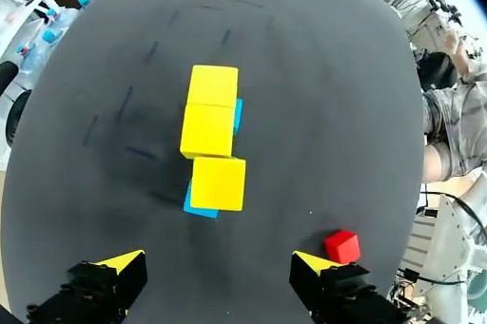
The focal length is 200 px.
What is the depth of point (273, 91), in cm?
20.8
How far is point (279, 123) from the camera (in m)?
0.207
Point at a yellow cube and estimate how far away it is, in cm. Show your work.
Position in the image: (218, 177)
Opposite edges: (191, 181), (243, 185)
Apparent span = sqrt((243 - 191)^2 + (185 - 181)^2) = 52 px
Actual span ≈ 3.0 cm
Depth = focal length * actual span / apparent span = 200 * 3.0 / 52 = 11.5 cm
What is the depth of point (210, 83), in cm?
11.7
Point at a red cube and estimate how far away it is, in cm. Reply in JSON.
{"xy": [342, 248], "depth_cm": 17.3}
